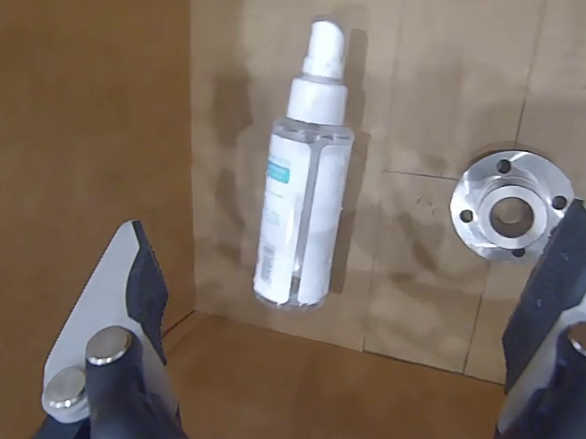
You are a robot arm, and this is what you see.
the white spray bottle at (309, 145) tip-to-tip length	131 mm
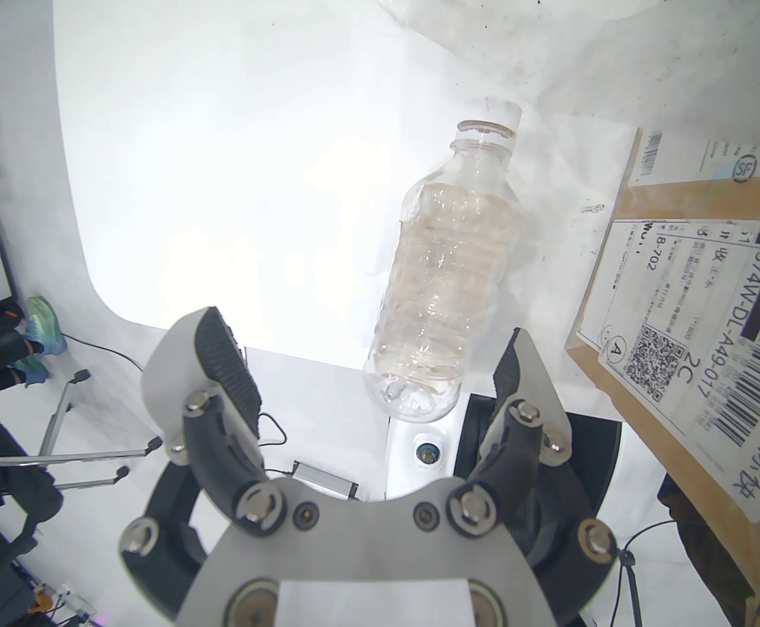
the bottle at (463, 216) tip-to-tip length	197 mm
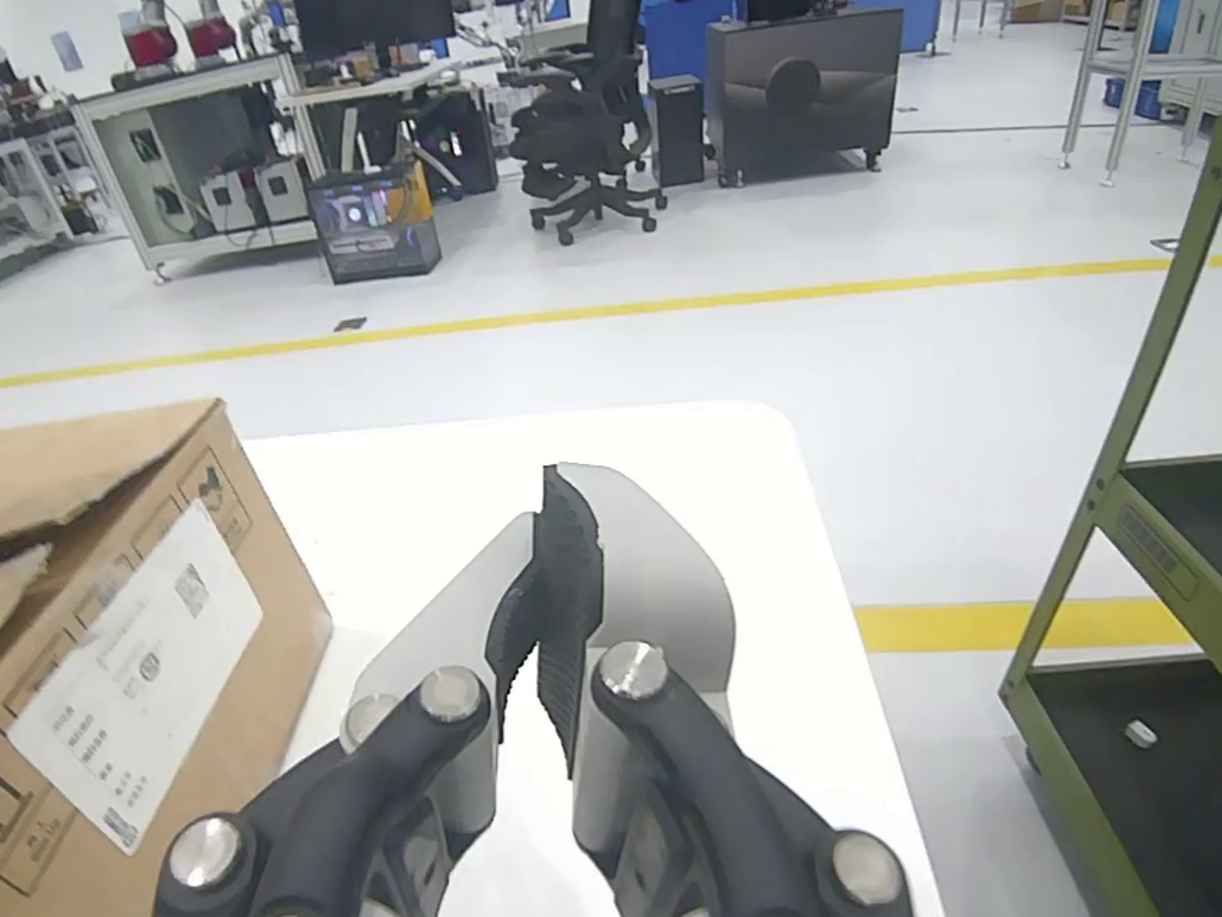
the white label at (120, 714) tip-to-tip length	116 mm
